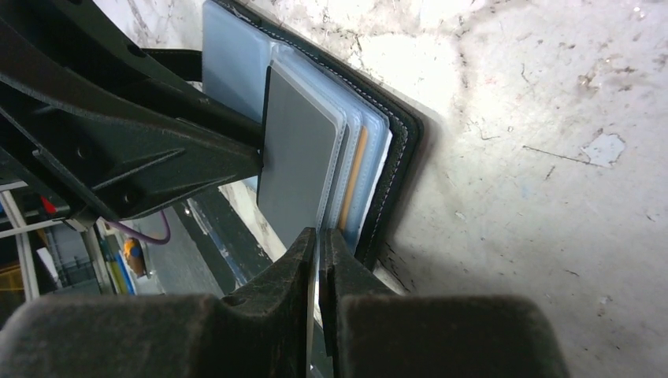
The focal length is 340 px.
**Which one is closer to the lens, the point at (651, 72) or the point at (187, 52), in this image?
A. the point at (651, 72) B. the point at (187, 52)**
A

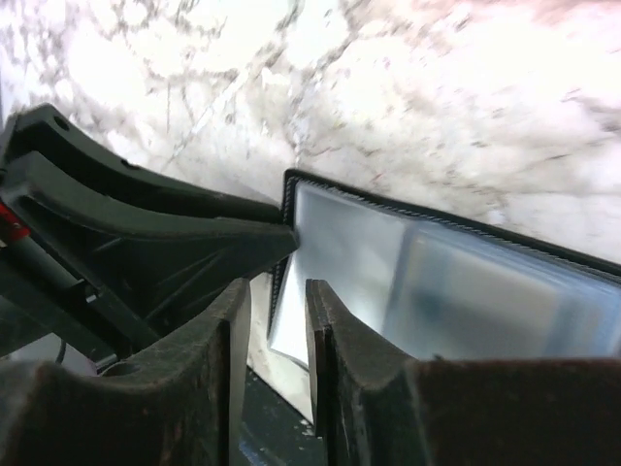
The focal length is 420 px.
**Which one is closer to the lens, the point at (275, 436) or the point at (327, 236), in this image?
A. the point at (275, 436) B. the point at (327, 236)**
B

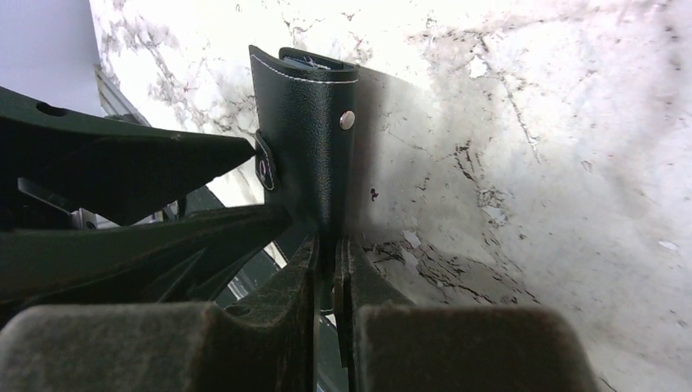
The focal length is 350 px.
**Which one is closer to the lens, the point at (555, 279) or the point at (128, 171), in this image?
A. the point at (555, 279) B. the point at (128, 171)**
A

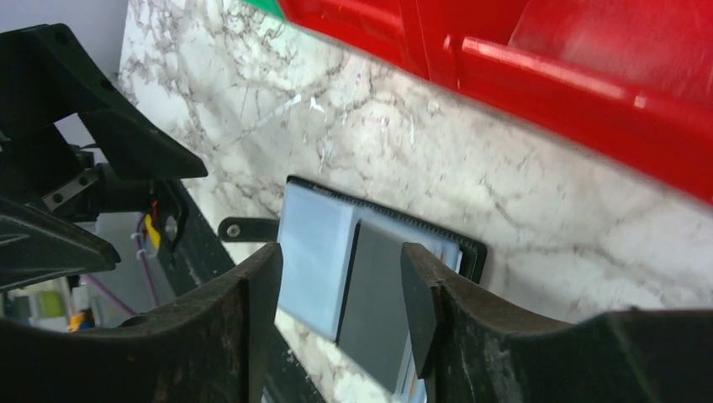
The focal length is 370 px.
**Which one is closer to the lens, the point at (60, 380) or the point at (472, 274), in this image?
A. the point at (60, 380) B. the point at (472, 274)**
A

